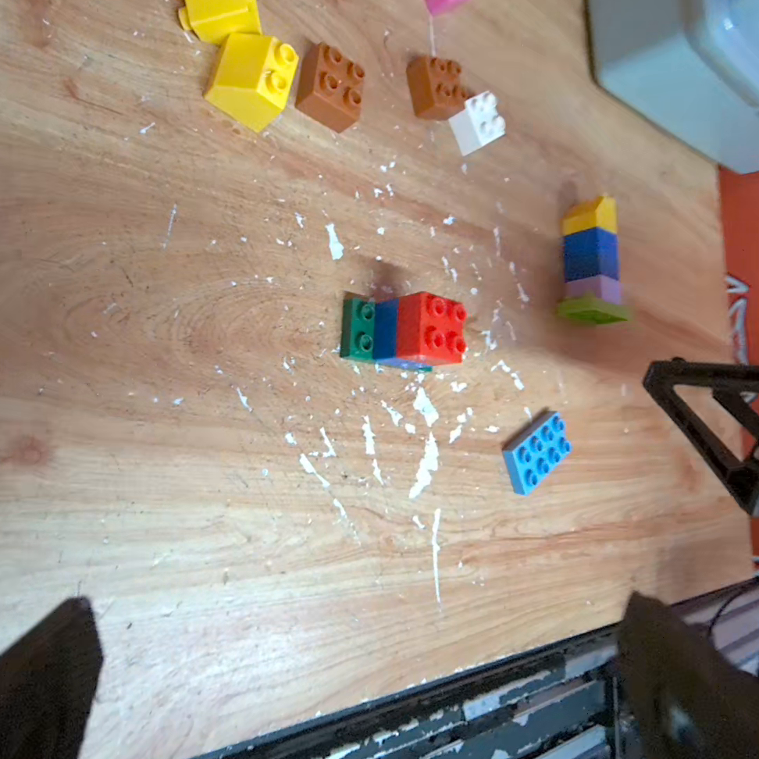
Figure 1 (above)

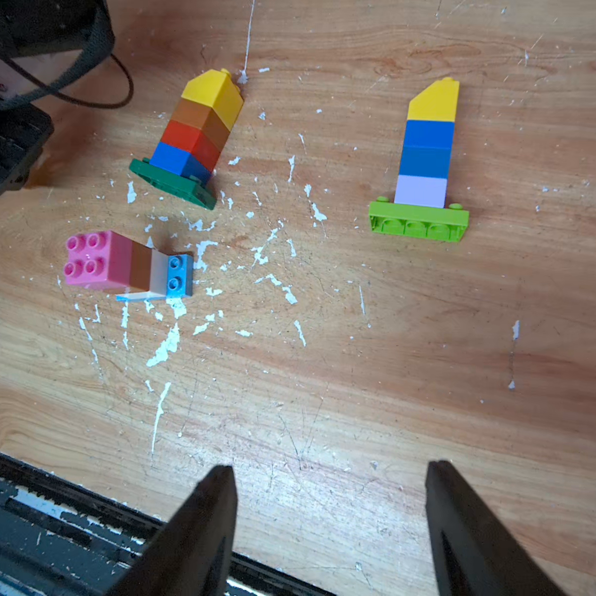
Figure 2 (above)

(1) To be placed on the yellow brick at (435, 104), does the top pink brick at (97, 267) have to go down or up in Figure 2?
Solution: up
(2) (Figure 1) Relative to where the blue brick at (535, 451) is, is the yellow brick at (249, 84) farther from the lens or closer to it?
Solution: closer
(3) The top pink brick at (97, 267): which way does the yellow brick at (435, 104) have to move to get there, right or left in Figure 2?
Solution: left
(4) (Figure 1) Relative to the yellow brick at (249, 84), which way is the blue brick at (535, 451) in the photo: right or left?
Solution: right
